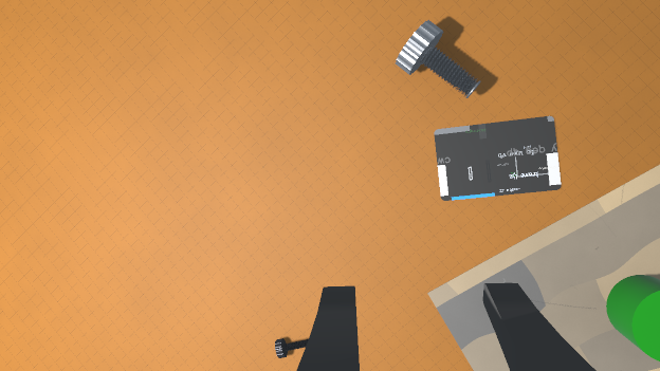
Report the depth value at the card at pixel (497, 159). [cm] Around 41.8cm
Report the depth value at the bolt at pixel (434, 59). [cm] Around 40.2cm
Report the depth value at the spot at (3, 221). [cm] Around 49.0cm
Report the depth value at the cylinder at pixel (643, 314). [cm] Around 35.4cm
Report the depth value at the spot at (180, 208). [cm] Around 46.2cm
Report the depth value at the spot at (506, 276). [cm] Around 41.8cm
